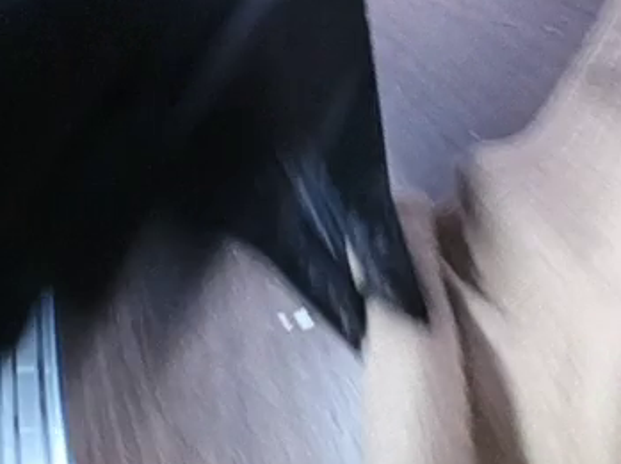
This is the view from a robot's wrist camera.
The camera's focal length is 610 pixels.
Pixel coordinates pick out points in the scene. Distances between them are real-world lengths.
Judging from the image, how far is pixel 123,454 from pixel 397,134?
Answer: about 142 millimeters
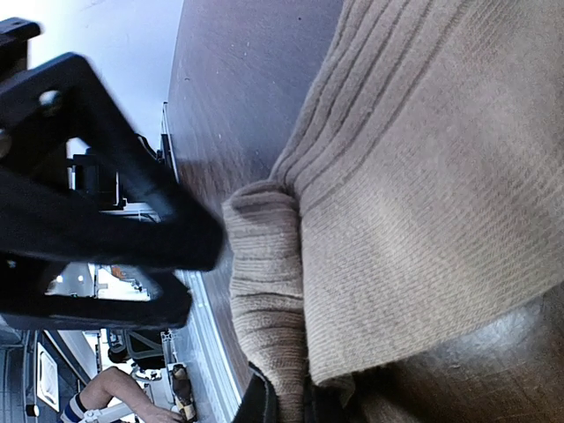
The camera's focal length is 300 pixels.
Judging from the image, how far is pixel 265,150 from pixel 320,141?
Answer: about 47 millimeters
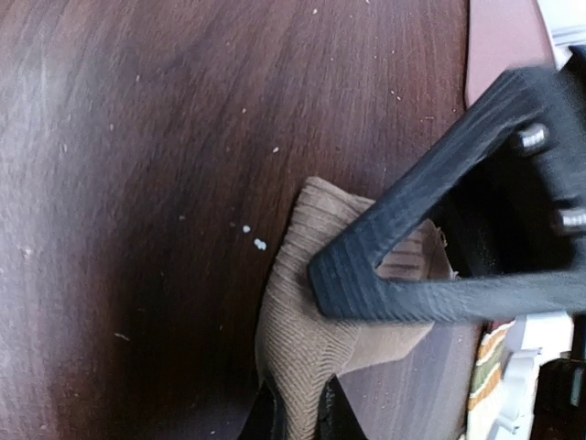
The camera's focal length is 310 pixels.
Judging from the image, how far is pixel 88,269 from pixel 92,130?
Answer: about 37 millimeters
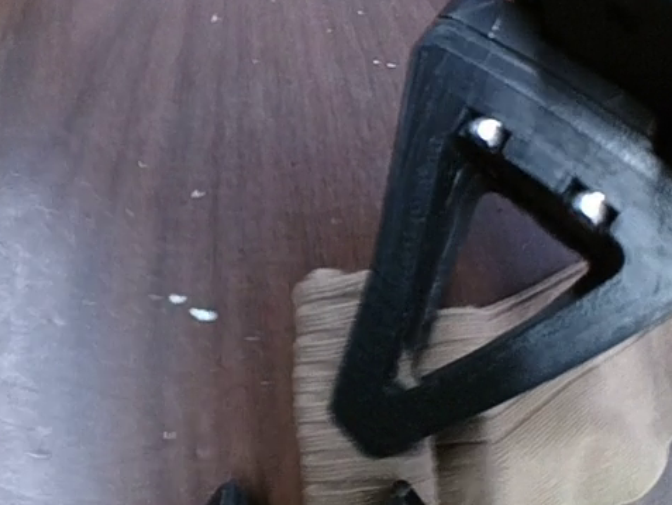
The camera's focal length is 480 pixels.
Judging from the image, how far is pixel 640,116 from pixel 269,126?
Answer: about 102 millimeters
